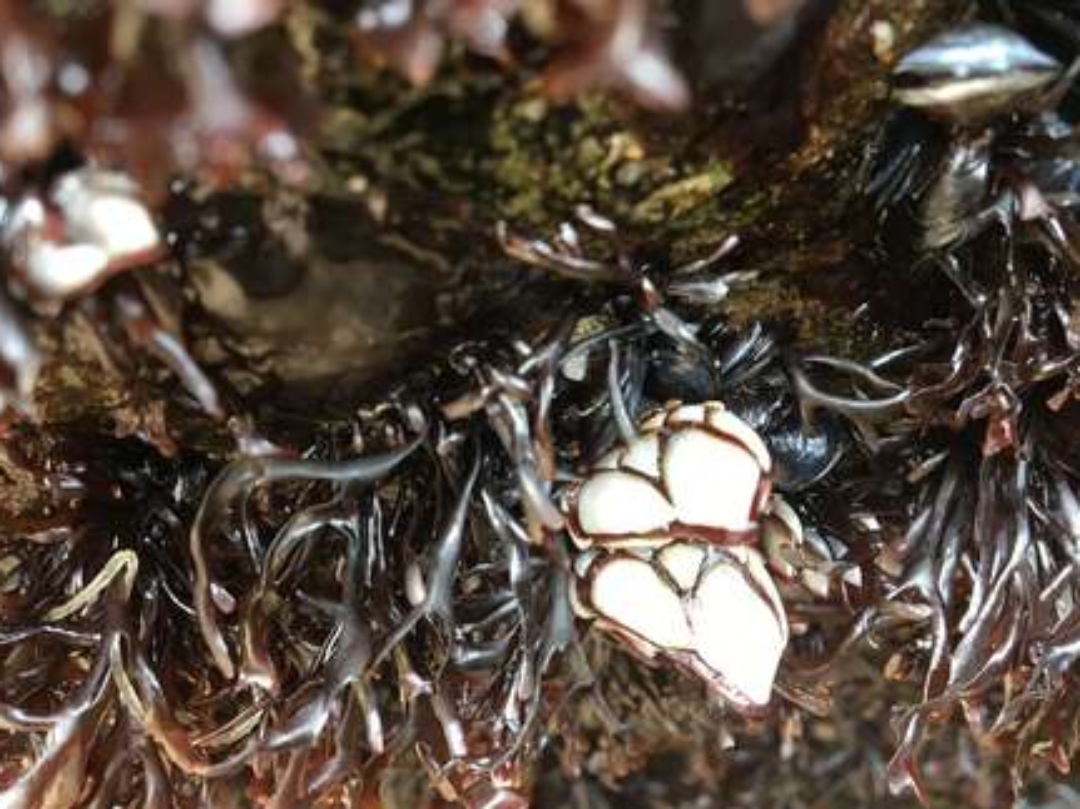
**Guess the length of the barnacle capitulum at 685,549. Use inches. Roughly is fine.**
1 in

